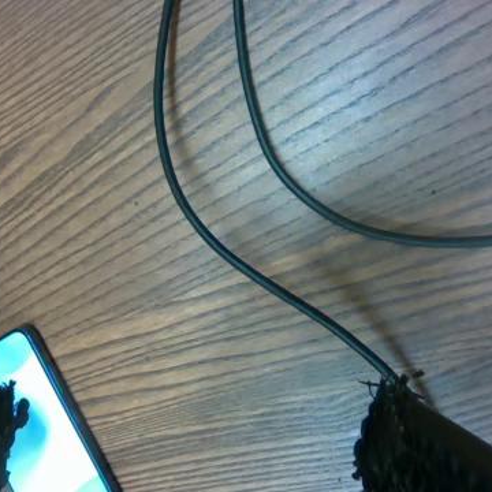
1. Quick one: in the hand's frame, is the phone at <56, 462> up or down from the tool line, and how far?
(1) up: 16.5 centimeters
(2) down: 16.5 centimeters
2
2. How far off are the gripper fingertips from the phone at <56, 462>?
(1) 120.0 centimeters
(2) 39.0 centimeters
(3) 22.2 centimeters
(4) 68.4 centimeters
3
